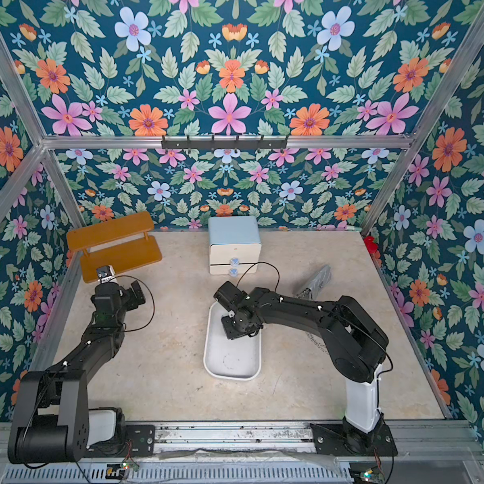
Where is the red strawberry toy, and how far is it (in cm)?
(372, 247), 119.2 cm
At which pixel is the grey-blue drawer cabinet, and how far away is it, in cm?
(234, 244), 96.4 cm
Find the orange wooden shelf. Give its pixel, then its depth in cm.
(146, 251), 116.1 cm
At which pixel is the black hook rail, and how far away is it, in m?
(262, 143), 0.936 m
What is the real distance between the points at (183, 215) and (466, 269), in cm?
91.6
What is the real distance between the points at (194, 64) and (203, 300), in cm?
70.2
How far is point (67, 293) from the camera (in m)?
1.06
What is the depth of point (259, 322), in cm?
68.9
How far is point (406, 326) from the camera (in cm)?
100.2
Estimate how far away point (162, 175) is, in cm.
106.6
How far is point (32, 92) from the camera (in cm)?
84.7
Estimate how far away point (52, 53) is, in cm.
77.2
